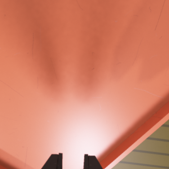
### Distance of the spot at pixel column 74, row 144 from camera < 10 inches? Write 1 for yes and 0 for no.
1

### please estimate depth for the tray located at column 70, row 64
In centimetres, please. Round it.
13

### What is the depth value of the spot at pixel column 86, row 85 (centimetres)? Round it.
13

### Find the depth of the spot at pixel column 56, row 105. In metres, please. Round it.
0.14

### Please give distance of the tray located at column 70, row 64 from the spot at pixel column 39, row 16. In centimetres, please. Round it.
3

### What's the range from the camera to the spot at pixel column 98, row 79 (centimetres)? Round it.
13

